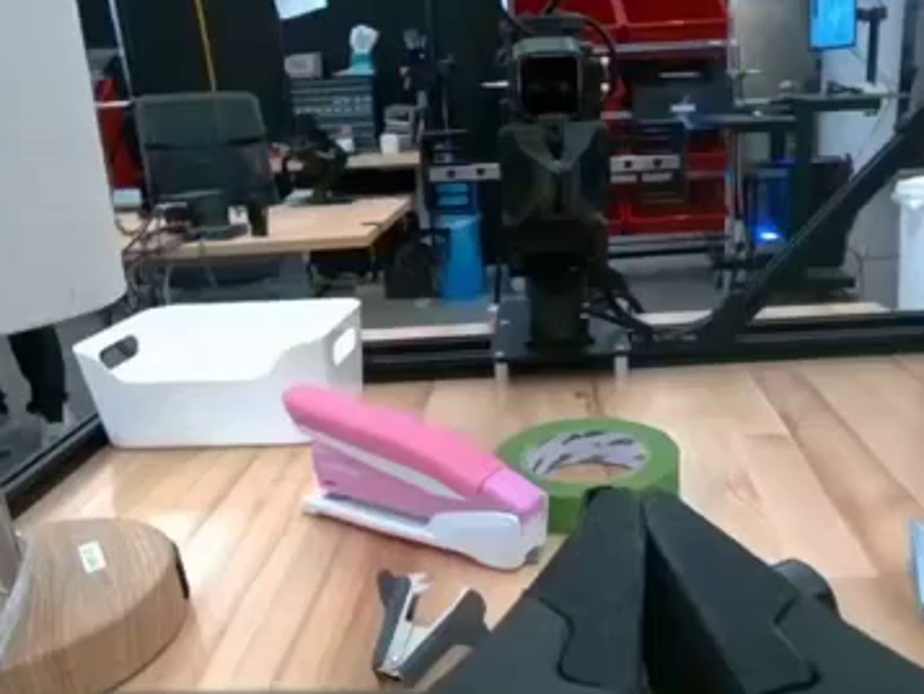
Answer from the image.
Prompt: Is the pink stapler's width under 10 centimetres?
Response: yes

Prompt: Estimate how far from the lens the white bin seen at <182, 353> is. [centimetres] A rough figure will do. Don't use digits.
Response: seventy-two centimetres

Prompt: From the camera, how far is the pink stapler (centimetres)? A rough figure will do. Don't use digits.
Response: forty-seven centimetres

